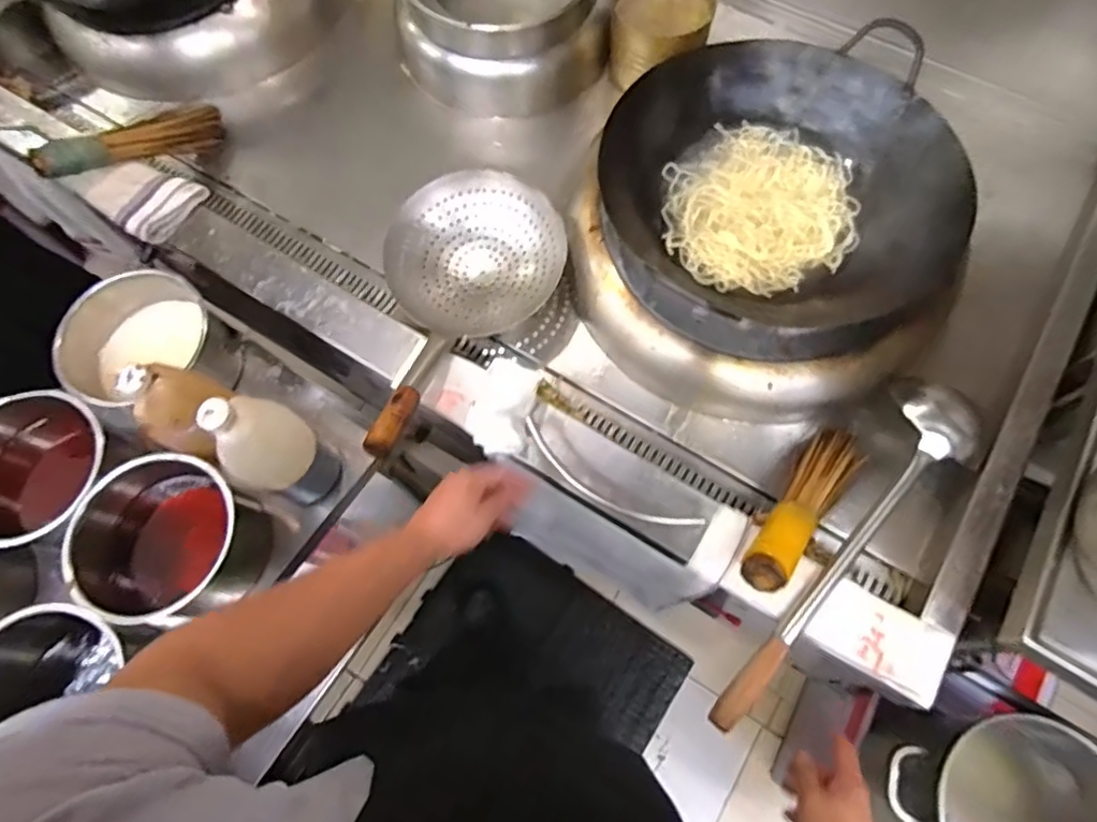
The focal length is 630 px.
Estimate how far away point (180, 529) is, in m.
0.659
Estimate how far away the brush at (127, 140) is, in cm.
99.4
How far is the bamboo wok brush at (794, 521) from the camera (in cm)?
76.5
